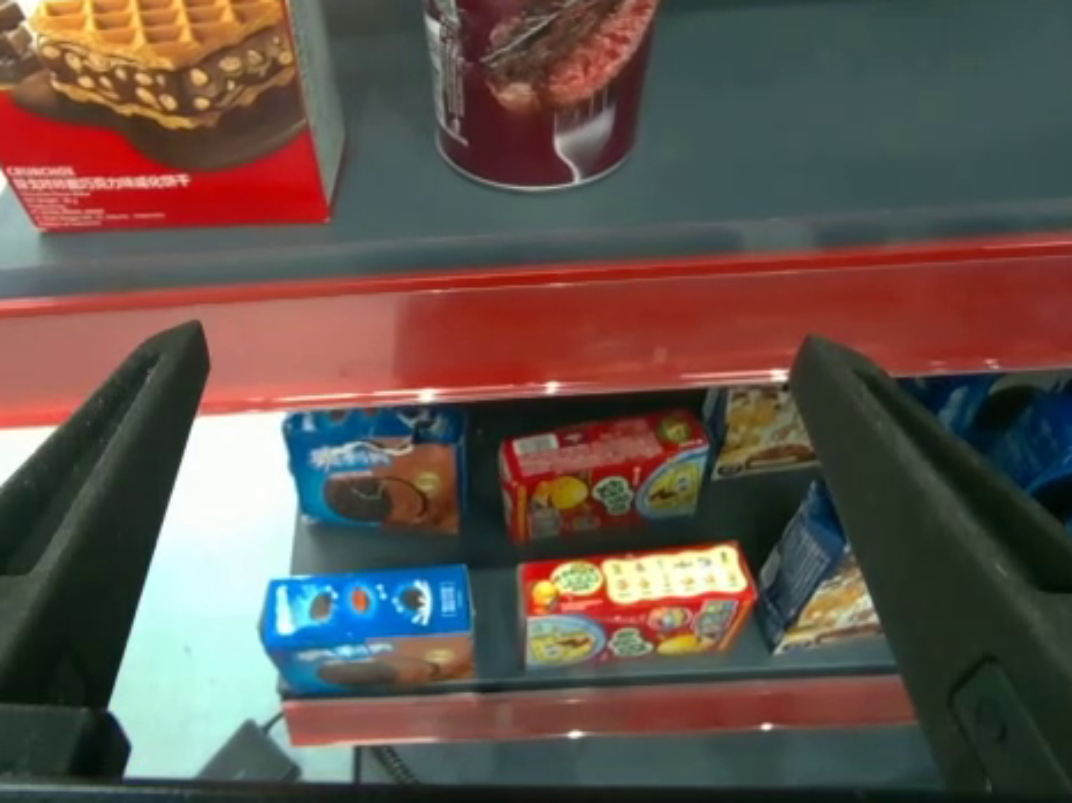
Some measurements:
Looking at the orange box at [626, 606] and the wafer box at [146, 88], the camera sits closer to the wafer box.
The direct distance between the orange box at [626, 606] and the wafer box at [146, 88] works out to 15 inches.
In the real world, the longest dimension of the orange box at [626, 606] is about 6 inches.
